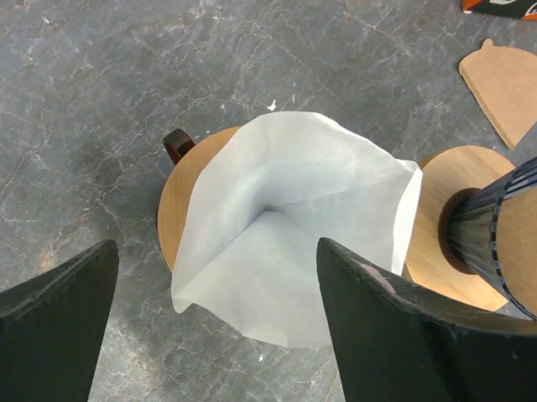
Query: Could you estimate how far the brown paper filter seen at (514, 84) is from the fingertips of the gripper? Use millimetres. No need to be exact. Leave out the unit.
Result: 438
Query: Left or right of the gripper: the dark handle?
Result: left
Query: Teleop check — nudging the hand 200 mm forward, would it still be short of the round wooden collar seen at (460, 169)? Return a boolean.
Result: False
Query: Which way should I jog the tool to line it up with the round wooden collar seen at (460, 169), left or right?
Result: right
